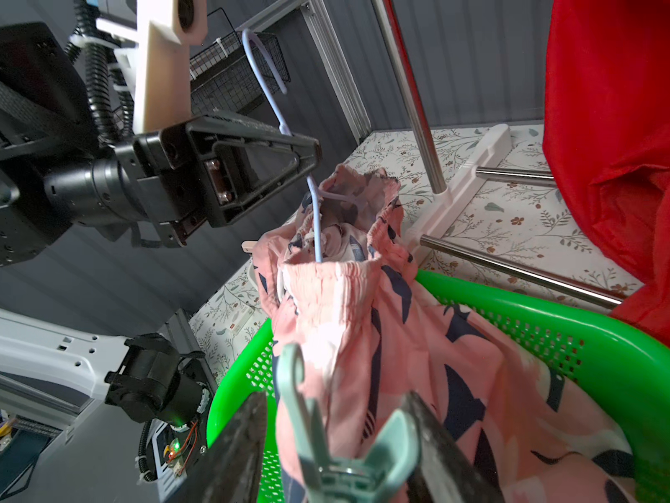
Operator: Along the approach vector, what's the offset from the TCP to the green basket @ (x=639, y=381)? Tell me briefly.
Robot: Approximately 7.1 cm.
Operator: Compute the lateral displacement of the green basket @ (x=639, y=381) from the center of the fingertips. Tell me briefly.
Robot: Best guess: 20.3 cm to the right.
